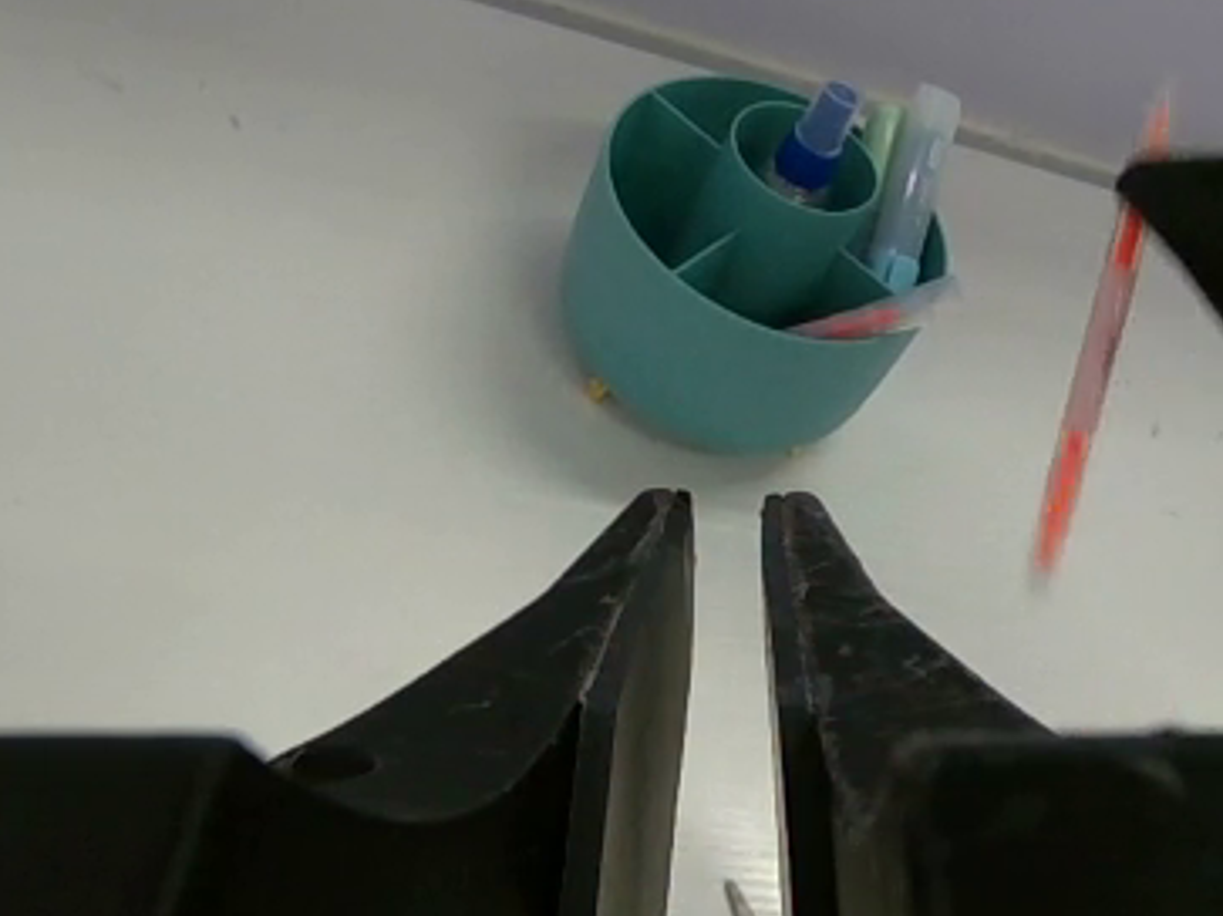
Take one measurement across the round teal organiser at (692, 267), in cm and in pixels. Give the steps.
Real size ≈ 16.0 cm
Edge pixels: (687, 78), (764, 451)
Size in the image = √((764 − 687)² + (451 − 78)²) = 381 px
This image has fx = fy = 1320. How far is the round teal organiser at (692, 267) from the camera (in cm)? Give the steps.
Distance from the camera = focal length × real size ÷ size in the image = 1320 × 16.0 ÷ 381 = 55.4 cm
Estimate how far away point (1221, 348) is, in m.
0.749
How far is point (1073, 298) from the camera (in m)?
0.726
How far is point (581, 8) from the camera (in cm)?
72.6
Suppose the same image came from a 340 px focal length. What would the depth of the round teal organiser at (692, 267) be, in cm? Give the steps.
Distance from the camera = focal length × real size ÷ size in the image = 340 × 16.0 ÷ 381 = 14.3 cm
